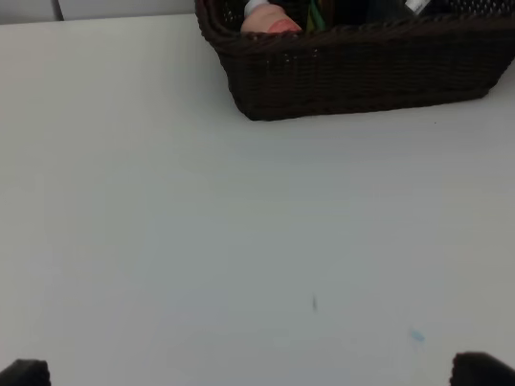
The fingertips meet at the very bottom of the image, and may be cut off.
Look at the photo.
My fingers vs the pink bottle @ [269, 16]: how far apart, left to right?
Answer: 3.0 cm to the right.
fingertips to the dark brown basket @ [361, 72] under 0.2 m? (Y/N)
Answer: N.
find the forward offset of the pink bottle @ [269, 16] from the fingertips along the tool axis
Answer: 42.0 cm.
